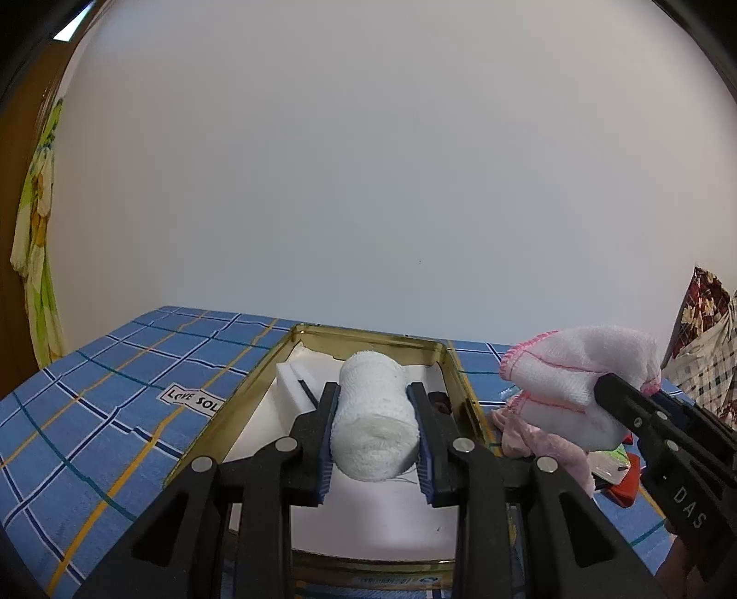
i need the depth for the gold tin tray @ (454, 364)
Answer in centimetres. Just the number.

29.8

Could you estimate how far pixel (163, 163) is from the camera? Answer in centimetres. Just the number.

42.7

Is the rolled white bandage @ (374, 426) less than 6.7 cm out from the lens?

nope

